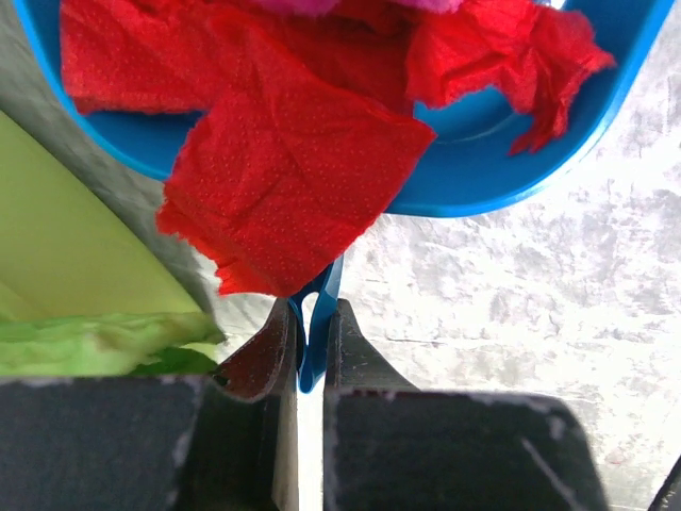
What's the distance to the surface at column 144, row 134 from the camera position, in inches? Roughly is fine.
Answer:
4 inches.
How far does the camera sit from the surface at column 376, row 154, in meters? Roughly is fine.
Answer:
0.08 meters.
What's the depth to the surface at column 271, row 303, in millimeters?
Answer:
204 millimeters.
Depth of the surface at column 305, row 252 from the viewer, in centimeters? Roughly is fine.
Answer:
10 centimeters.
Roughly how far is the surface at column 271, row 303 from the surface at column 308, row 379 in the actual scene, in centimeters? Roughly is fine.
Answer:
8 centimeters.
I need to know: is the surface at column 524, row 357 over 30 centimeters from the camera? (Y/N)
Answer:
N.
